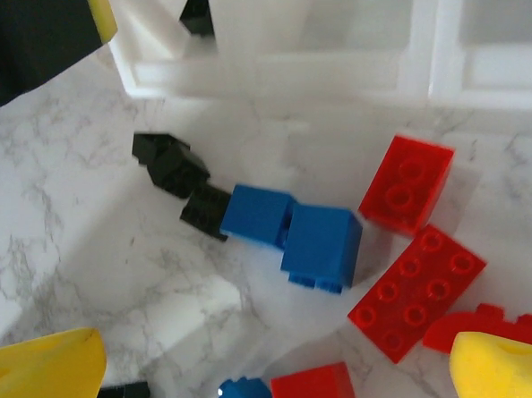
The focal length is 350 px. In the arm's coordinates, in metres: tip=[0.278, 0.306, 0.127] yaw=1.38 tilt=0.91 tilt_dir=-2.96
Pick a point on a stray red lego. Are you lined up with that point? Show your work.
Stray red lego: pixel (316, 395)
Spot straight below the gripper: (366, 354)
Offset right in the picture ≈ -0.018 m
Offset up in the picture ≈ -0.018 m
Picture right, in the arm's axes = (cos(yaw), sin(yaw)) = (cos(1.38), sin(1.38)) = (0.190, 0.982)
Picture up, in the arm's axes = (-sin(yaw), cos(yaw)) = (-0.982, 0.190)
Move = offset right × picture right + offset up × picture up = -0.018 × (0.190, 0.982) + (-0.018) × (-0.982, 0.190) = (0.014, -0.021) m
Target = tip + move = (0.278, 0.306) + (0.014, -0.021) = (0.292, 0.285) m
Length of the move = √(0.014² + (-0.021)²) = 0.025 m
Lined up (within 0.02 m)? 0.025 ≥ 0.02, so no
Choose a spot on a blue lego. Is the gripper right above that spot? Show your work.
Blue lego: pixel (324, 236)
Spot straight below the gripper: (366, 354)
Offset right in the picture ≈ -0.010 m
Offset up in the picture ≈ 0.056 m
Picture right, in the arm's axes = (cos(yaw), sin(yaw)) = (cos(1.38), sin(1.38)) = (0.190, 0.982)
Picture up, in the arm's axes = (-sin(yaw), cos(yaw)) = (-0.982, 0.190)
Move = offset right × picture right + offset up × picture up = -0.010 × (0.190, 0.982) + 0.056 × (-0.982, 0.190) = (-0.057, 0.001) m
Target = tip + move = (0.278, 0.306) + (-0.057, 0.001) = (0.221, 0.307) m
Length of the move = √((-0.057)² + 0.001²) = 0.057 m
Lined up (within 0.02 m)? 0.057 ≥ 0.02, so no
